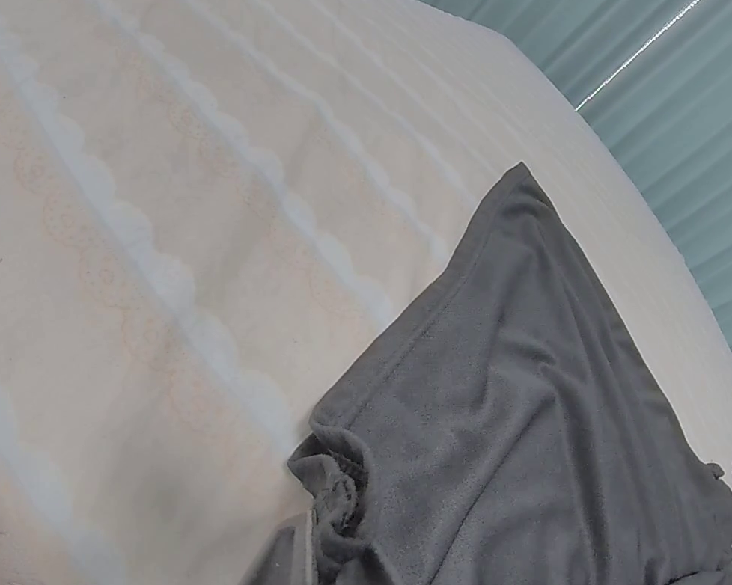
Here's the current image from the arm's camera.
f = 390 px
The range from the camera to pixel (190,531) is 9.8 cm.
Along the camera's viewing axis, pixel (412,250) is 21.8 cm out.
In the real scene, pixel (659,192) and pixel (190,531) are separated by 177.8 cm, point to point.
